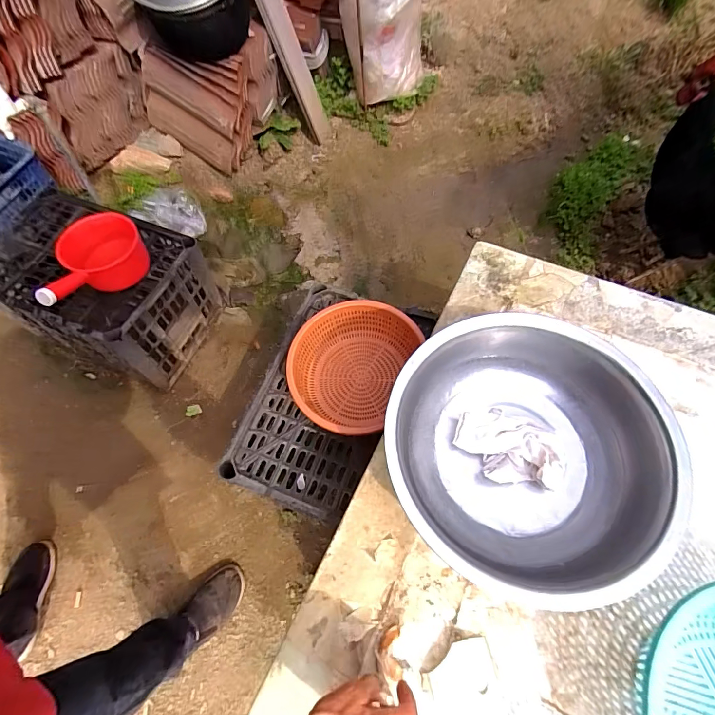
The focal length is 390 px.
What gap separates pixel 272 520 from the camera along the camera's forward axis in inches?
38.84

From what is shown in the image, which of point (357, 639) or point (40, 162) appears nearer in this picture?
point (357, 639)

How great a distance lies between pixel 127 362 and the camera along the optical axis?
1032 millimetres

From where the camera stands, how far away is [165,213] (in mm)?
1407

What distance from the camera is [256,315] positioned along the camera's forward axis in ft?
4.244

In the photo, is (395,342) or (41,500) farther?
(41,500)

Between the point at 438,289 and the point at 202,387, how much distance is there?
2.672 ft

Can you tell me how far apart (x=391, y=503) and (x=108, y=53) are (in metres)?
1.787

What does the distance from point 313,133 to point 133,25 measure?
70.0cm

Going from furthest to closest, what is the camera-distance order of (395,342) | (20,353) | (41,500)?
(20,353) → (41,500) → (395,342)

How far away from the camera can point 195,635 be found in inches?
33.11

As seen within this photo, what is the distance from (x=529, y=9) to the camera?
1687 mm

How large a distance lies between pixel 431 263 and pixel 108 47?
1.369 meters

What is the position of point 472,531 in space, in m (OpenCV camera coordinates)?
(0.148, 0.224, 0.502)

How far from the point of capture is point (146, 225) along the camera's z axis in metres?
1.050

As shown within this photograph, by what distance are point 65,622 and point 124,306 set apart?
75.7 centimetres

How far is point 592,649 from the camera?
0.456m

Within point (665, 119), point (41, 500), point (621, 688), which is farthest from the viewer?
point (665, 119)

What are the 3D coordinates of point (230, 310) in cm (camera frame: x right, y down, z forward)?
(-41.8, -15.6, 128.2)

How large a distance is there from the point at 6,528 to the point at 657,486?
139.6 centimetres

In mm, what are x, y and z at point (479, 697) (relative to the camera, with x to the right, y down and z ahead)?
(137, 384, 439)

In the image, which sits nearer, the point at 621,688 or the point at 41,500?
the point at 621,688

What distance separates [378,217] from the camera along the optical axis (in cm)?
149.6
